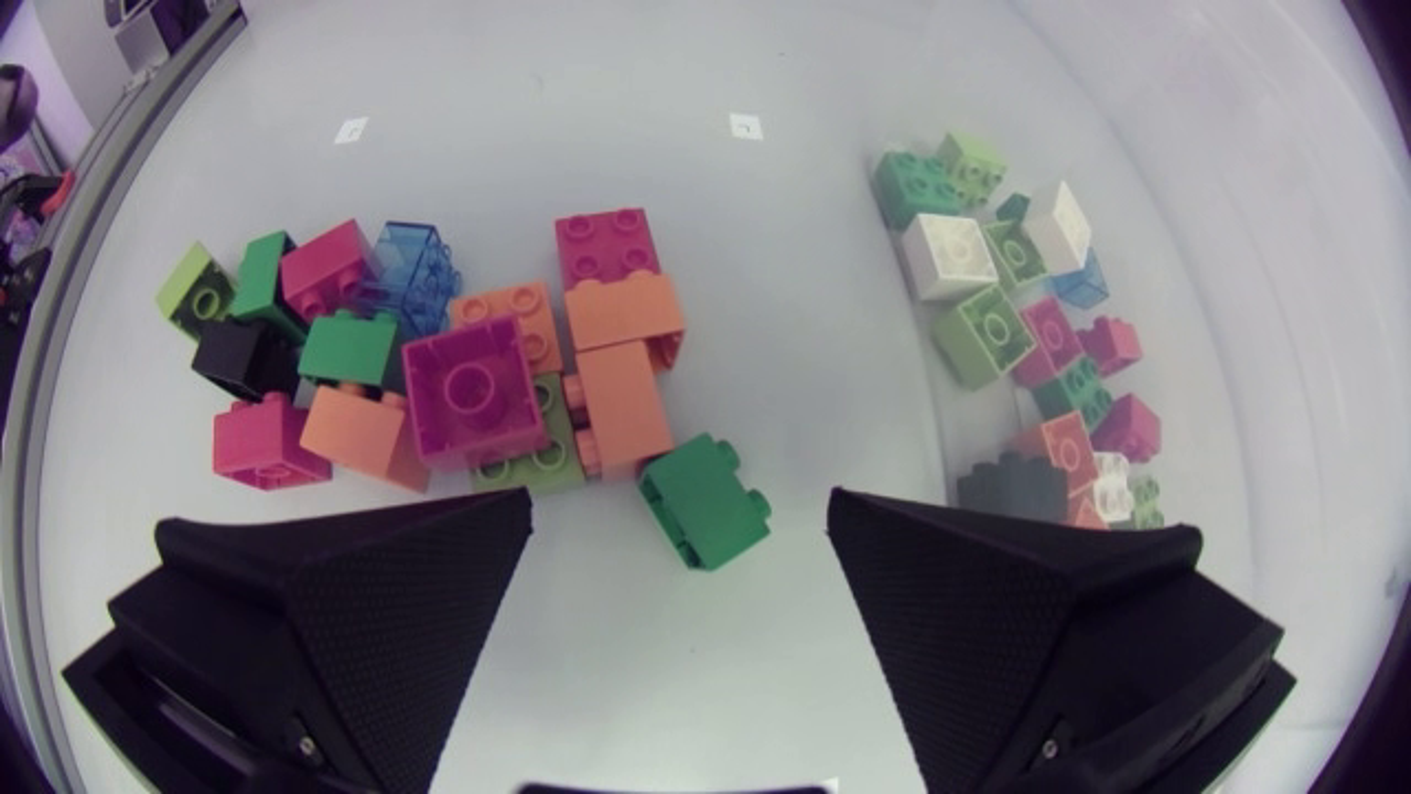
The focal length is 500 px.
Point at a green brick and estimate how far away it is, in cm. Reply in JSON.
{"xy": [713, 514], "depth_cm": 12.2}
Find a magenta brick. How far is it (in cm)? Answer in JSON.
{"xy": [477, 420], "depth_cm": 11.3}
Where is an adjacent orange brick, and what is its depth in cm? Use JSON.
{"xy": [356, 428], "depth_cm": 11.4}
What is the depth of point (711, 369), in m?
0.171
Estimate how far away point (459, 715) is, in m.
0.115
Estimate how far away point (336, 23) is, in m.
0.228
